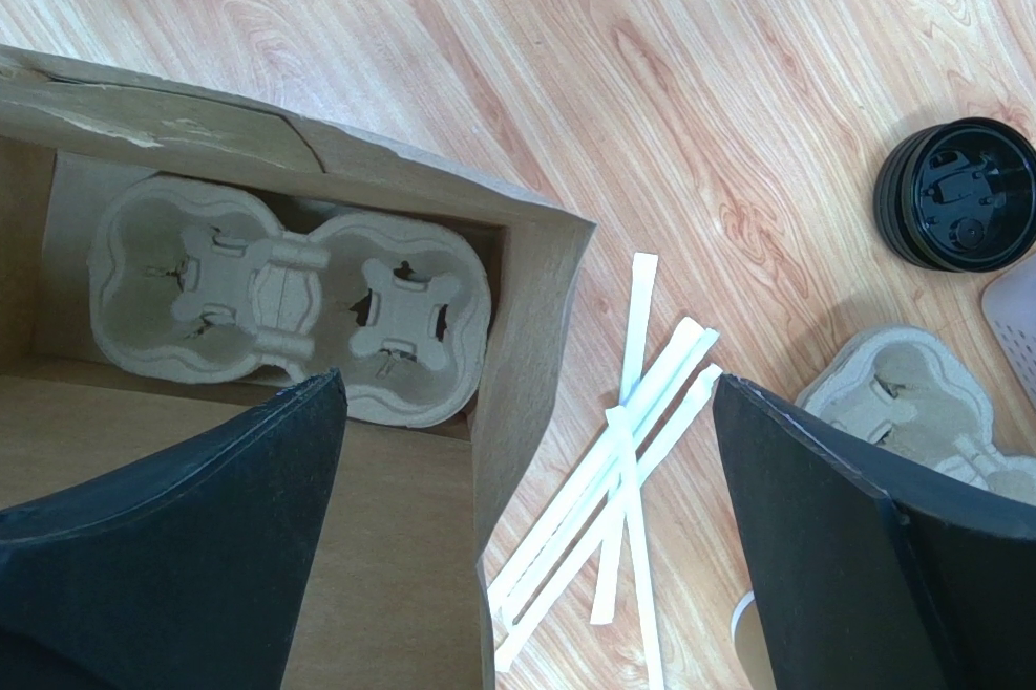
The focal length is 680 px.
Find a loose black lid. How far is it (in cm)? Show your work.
Pixel: (960, 195)
Edge pixels: (961, 120), (961, 272)
Span in pixels = 272 - 120 = 152 px
Real span ≈ 9.0 cm
Depth = focal length · real span / span in pixels = 680 · 9.0 / 152 = 40.3 cm
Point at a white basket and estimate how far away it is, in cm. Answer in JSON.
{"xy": [1035, 313], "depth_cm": 36.7}
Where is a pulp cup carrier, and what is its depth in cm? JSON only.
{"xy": [294, 313], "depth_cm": 36.8}
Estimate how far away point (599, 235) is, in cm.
42.4
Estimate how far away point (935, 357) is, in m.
0.393
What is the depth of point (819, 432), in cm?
10.5
